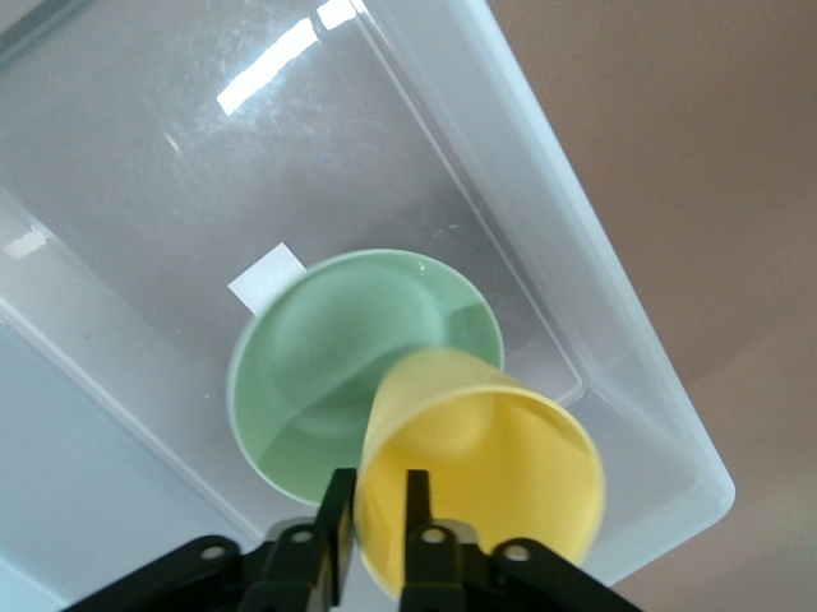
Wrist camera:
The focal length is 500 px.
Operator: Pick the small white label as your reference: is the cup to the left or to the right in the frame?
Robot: Right
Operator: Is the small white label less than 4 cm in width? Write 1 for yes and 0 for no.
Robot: 1
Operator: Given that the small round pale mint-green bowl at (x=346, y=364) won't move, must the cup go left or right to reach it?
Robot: Left
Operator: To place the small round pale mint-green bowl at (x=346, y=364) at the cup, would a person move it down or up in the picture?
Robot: Down
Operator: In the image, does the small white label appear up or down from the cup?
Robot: Up
